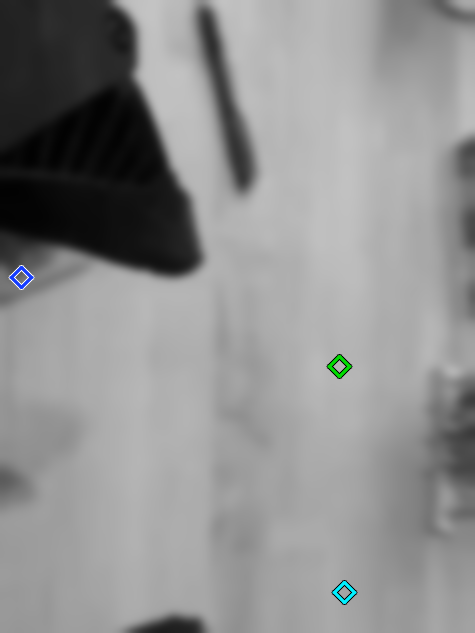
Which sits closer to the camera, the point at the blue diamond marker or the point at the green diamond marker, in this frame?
point at the blue diamond marker

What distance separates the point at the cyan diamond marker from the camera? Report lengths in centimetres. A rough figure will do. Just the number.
50

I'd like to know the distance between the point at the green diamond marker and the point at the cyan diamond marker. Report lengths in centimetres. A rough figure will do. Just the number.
16

